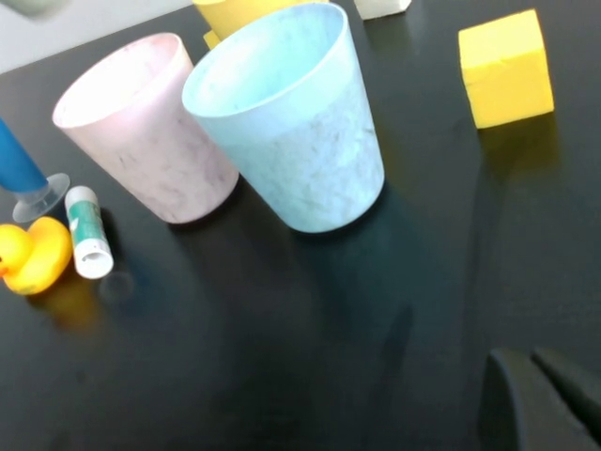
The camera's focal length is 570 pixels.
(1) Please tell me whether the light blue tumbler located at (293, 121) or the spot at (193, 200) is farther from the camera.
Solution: the spot at (193, 200)
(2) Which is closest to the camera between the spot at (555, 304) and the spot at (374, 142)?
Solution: the spot at (555, 304)
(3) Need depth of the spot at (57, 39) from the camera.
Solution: approx. 64.2 centimetres
